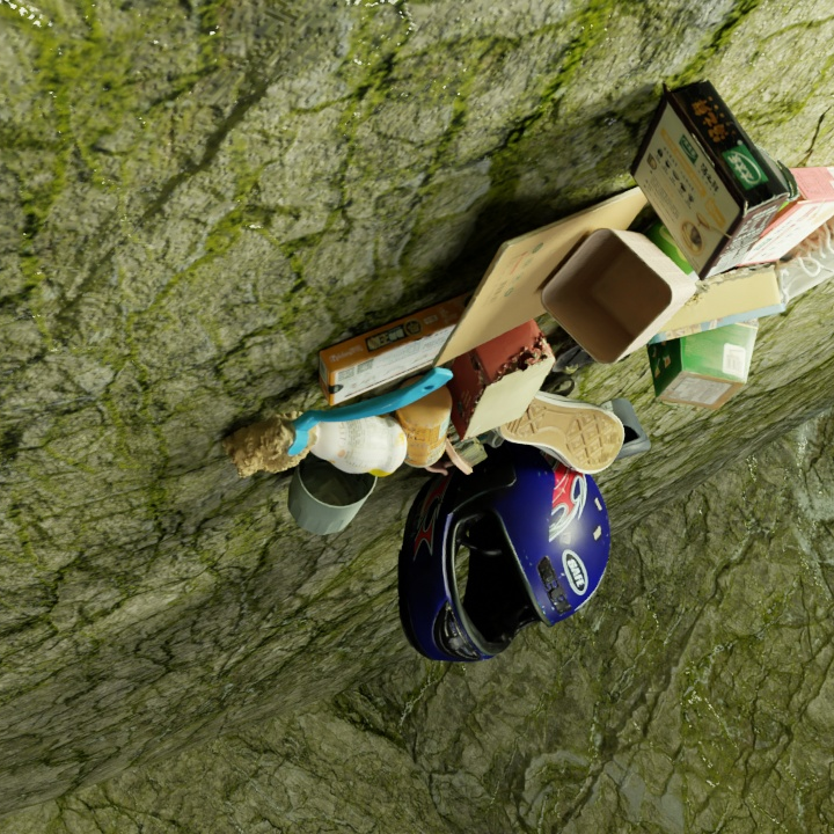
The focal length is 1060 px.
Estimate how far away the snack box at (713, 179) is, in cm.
80.7
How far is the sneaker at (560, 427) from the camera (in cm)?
131.8
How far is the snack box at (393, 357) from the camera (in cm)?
95.4
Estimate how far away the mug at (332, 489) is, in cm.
114.4
